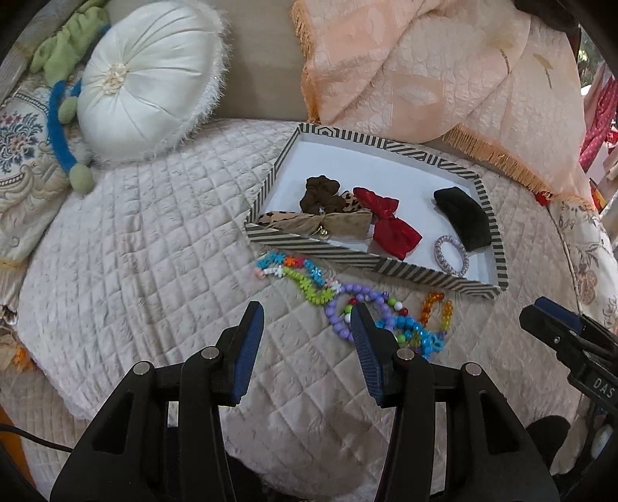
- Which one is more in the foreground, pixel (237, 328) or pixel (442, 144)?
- pixel (237, 328)
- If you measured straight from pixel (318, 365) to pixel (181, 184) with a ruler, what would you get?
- about 32.0 cm
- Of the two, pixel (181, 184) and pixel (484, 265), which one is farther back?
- pixel (181, 184)
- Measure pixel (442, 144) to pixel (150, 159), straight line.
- about 58.2 cm
